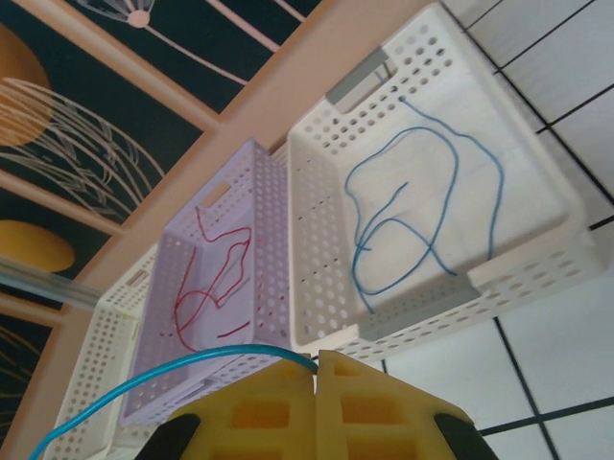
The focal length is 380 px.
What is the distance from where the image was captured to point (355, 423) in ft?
0.229

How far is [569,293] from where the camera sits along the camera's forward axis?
9.59 inches

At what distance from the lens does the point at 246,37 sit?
537mm

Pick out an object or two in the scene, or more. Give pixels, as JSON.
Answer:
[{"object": "blue cable", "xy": [191, 359]}]

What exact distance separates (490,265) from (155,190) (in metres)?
0.665

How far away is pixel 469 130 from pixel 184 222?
1.562 ft

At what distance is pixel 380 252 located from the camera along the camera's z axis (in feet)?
1.235

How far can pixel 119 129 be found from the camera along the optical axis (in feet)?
2.069

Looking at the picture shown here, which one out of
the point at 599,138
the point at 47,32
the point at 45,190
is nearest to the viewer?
the point at 599,138

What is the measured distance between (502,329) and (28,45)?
2.212ft

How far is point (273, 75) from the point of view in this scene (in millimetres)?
579

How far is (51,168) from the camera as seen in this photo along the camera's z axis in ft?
2.217

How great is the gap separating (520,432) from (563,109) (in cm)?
24.7

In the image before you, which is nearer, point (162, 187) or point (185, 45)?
point (185, 45)

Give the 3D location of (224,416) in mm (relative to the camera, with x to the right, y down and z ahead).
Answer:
(-14, 31, 64)

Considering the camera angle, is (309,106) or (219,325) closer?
(219,325)

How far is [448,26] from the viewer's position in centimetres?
36.1

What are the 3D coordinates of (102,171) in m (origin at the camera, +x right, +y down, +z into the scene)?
(-0.374, -0.115, 0.689)
